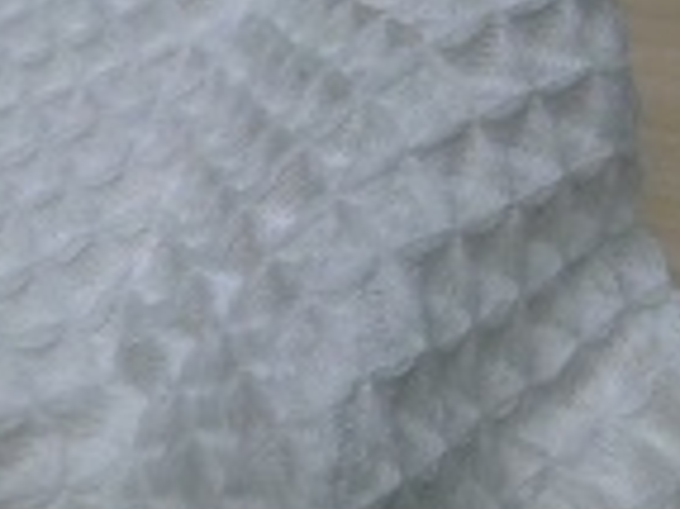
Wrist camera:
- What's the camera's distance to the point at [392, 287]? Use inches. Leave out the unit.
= 5.0
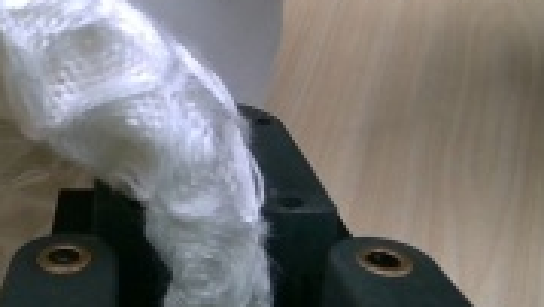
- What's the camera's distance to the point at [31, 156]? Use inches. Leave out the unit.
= 3.6
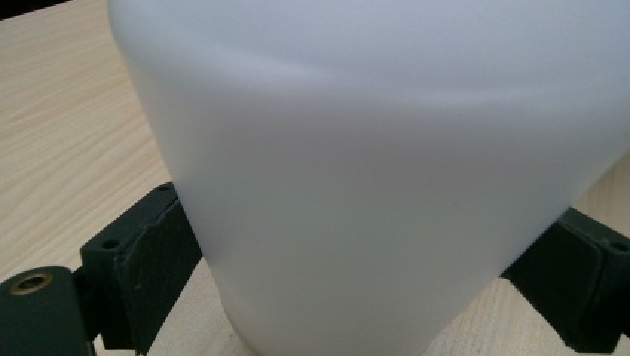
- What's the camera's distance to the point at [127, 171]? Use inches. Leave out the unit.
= 7.1
